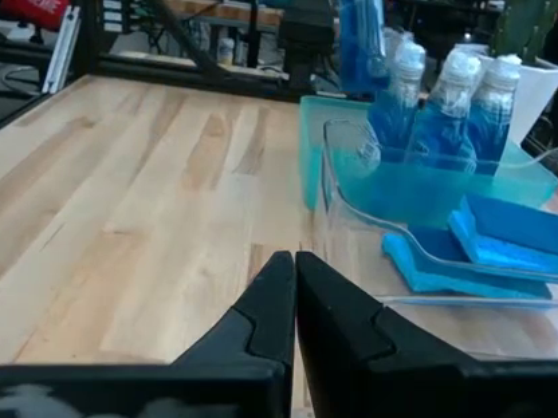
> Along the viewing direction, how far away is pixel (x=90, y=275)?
327 mm
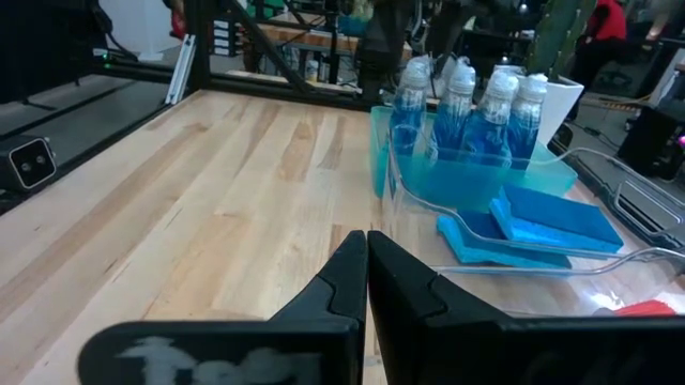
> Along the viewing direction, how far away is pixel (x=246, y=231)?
363 mm
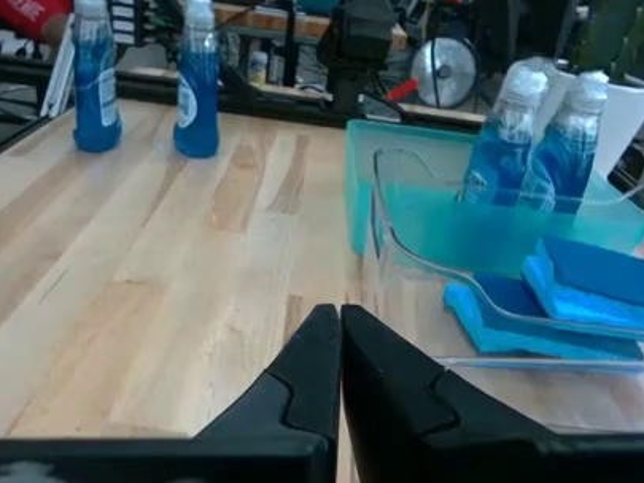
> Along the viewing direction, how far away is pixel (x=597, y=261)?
371 mm
